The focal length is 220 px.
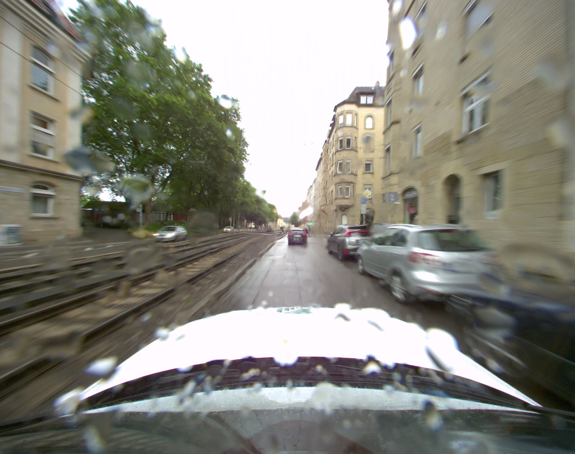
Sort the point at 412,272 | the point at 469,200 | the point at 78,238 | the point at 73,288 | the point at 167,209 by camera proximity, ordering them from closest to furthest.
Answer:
the point at 412,272
the point at 73,288
the point at 469,200
the point at 78,238
the point at 167,209

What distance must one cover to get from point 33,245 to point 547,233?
2371 centimetres

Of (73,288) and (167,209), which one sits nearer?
(73,288)

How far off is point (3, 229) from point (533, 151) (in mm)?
23311

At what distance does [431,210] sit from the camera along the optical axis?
10487 millimetres

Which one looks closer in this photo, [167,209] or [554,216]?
[554,216]

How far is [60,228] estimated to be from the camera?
49.2 ft

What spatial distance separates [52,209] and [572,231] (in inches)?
985

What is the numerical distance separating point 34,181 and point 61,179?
1.61 metres

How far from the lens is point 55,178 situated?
14.5 m

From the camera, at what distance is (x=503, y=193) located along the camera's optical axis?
22.6 ft

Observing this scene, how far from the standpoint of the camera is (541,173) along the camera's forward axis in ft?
19.1

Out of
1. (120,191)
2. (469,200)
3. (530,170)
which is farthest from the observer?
(120,191)

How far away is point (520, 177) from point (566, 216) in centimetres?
162

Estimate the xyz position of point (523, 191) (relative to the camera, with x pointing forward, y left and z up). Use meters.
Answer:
(6.29, -6.79, 1.00)

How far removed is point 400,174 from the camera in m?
13.7

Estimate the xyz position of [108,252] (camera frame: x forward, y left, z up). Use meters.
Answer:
(11.23, 9.58, -1.39)

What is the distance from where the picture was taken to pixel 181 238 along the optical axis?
1992cm

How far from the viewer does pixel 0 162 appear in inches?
460

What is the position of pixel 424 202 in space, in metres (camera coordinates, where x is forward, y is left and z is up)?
(11.04, -6.85, 1.17)

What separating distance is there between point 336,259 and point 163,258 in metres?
7.70

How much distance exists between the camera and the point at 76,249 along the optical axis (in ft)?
43.7

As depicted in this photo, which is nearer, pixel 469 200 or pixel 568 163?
pixel 568 163
